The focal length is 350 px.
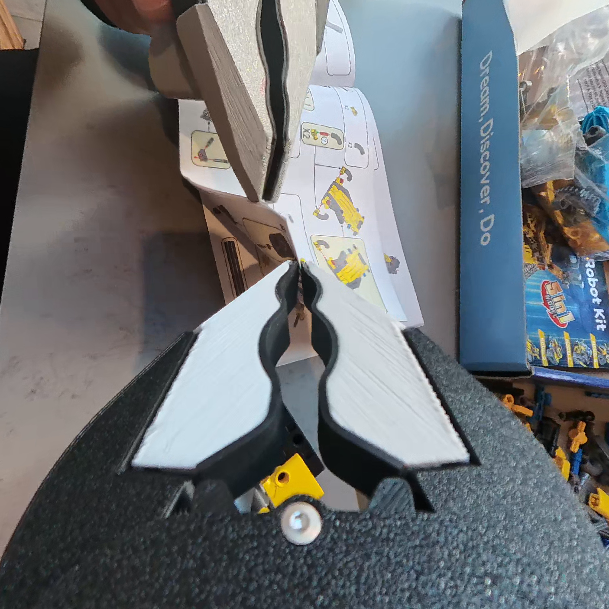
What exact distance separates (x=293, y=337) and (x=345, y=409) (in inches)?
5.27

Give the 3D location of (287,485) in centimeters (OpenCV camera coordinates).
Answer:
(-0.8, 8.5, 16.5)

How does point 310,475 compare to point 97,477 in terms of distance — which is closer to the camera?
point 97,477

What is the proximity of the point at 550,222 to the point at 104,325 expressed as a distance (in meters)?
0.325

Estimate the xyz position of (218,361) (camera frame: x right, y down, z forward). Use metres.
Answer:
(-0.021, 0.014, 0.086)

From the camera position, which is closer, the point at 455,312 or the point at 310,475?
the point at 310,475

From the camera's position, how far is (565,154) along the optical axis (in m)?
0.166

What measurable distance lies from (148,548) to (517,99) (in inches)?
11.12

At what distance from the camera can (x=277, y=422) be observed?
72 mm

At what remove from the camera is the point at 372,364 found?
0.282 feet

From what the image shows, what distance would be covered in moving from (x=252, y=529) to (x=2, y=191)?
0.367 metres

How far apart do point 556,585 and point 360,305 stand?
0.238 feet

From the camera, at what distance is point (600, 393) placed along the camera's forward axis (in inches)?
10.43

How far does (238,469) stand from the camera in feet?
0.222

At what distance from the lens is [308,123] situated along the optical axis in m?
0.228

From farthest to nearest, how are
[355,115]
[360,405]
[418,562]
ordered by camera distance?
1. [355,115]
2. [360,405]
3. [418,562]

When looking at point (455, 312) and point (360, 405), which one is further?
point (455, 312)

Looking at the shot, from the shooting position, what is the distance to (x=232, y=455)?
6.6 centimetres

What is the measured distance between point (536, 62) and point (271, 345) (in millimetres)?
270

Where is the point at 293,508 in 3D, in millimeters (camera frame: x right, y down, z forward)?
(-2, 32, 55)

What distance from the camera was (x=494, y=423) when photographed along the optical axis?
0.072 m

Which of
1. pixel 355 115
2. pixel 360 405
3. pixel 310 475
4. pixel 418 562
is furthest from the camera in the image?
pixel 355 115

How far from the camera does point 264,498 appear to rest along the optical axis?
0.161 metres
